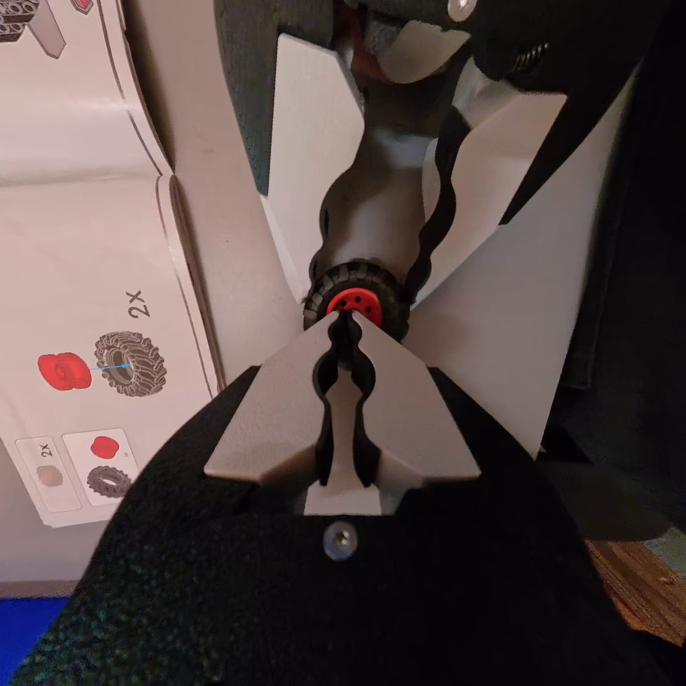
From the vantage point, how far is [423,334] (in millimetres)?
179

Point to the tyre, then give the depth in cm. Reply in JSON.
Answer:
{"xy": [352, 274], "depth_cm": 14.0}

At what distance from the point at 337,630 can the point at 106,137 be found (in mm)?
184

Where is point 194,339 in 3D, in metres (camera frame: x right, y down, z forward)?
(-0.081, -0.002, 0.158)

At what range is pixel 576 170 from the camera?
0.160 metres

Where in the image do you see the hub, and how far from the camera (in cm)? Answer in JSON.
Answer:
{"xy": [362, 301], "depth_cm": 14.2}

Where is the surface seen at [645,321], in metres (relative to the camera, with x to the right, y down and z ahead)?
(0.161, -0.012, 0.154)

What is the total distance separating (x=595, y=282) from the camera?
17.2cm

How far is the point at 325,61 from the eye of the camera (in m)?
0.069

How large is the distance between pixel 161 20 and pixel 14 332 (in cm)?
16.2

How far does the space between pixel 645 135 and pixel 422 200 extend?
0.375ft

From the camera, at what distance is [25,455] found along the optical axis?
0.558 ft

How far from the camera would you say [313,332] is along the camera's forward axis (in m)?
0.115

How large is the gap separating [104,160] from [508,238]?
20.9 centimetres

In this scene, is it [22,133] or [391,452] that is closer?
[391,452]

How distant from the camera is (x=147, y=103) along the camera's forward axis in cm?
13.1

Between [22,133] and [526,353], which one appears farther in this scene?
[526,353]

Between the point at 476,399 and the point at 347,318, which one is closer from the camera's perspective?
the point at 347,318

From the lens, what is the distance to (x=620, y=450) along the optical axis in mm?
182
